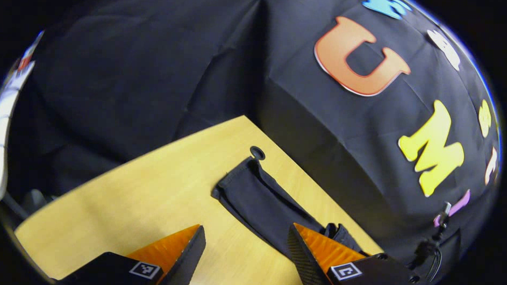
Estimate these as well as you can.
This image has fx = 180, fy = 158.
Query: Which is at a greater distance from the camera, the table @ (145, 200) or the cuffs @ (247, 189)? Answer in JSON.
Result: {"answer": "cuffs"}
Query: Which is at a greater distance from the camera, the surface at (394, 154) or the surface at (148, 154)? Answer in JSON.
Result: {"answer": "surface at (394, 154)"}
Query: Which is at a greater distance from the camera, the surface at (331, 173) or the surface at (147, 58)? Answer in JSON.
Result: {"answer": "surface at (331, 173)"}
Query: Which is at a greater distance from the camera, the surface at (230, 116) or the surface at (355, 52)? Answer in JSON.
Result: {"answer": "surface at (230, 116)"}
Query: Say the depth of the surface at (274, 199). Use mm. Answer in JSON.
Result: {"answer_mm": 374}
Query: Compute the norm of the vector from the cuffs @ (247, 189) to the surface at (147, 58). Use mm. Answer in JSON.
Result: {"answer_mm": 557}
